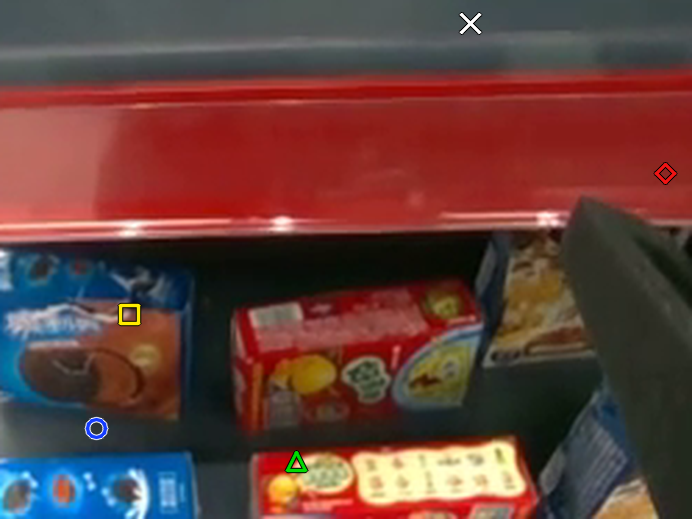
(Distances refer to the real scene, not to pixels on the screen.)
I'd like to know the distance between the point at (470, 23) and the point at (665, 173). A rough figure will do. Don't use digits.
sixty-four millimetres

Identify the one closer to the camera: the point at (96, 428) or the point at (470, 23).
the point at (470, 23)

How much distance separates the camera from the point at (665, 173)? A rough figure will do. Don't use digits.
two hundred fifty-eight millimetres

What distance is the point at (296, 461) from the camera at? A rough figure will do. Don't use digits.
five hundred eight millimetres

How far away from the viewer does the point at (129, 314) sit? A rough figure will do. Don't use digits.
five hundred forty-seven millimetres

